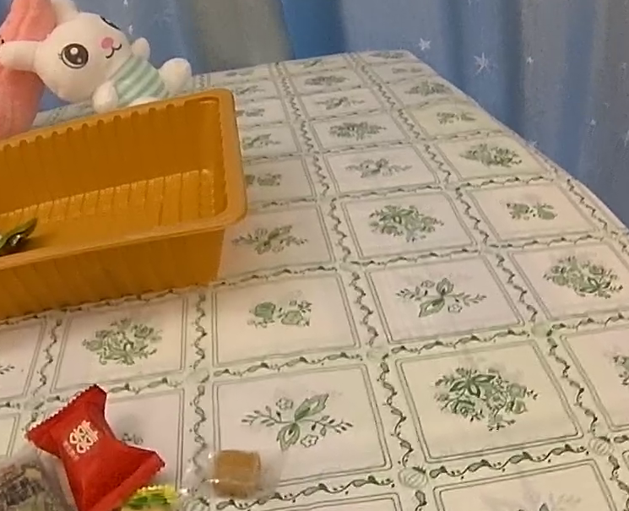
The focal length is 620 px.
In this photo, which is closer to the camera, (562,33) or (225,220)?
(225,220)

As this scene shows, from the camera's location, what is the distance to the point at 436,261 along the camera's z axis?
0.417m

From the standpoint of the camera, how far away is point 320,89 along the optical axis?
71.7cm

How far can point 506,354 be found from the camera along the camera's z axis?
1.110 feet

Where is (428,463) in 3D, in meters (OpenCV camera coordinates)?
(0.055, 0.093, 0.279)

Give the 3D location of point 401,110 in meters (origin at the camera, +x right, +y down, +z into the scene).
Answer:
(0.091, -0.150, 0.635)

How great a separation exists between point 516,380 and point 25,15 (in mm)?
594

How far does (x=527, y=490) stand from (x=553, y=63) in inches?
30.13

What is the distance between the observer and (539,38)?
0.850 metres

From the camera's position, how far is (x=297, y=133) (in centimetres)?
60.7

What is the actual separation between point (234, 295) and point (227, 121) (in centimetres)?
14.7

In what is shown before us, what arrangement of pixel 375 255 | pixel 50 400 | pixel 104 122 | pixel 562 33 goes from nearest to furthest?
pixel 50 400, pixel 375 255, pixel 104 122, pixel 562 33

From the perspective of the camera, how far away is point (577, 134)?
91.7cm

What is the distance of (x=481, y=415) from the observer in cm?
30.3

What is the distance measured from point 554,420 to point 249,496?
0.515 feet

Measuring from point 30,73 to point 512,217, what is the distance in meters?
0.500

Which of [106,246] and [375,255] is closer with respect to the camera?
[106,246]

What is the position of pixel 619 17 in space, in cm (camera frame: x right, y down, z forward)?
(43.9, -35.8, 78.4)

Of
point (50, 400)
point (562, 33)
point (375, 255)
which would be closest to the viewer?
point (50, 400)

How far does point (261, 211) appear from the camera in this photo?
0.481 m

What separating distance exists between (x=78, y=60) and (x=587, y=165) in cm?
75.0

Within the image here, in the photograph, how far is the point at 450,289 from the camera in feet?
1.281

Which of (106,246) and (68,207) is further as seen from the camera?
(68,207)
